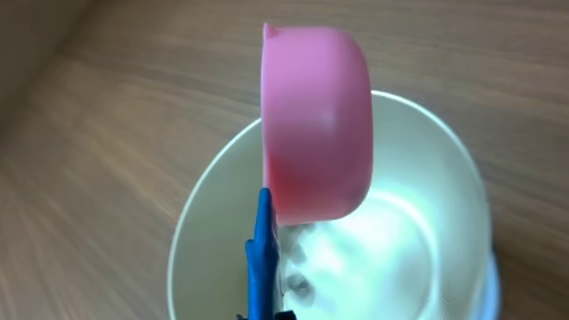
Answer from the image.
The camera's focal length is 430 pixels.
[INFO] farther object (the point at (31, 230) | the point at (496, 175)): point at (31, 230)
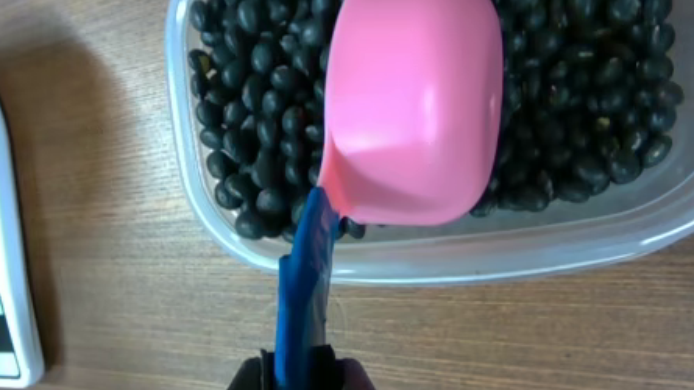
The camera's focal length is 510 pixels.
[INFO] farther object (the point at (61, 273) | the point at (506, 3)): point at (61, 273)
